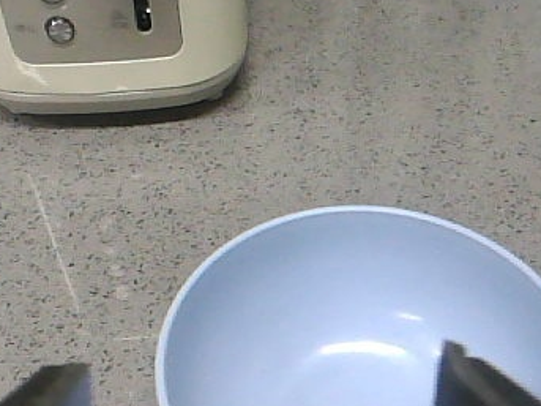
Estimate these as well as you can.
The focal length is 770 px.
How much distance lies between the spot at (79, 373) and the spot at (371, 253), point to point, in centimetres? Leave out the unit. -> 20.0
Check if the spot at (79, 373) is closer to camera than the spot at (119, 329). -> yes
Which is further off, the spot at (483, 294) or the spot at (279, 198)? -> spot at (279, 198)
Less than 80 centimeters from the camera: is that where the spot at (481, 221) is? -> yes
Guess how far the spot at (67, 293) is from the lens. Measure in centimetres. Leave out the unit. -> 33.6
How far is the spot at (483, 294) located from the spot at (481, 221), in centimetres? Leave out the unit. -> 9.0
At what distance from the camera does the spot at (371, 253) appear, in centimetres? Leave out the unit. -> 29.6
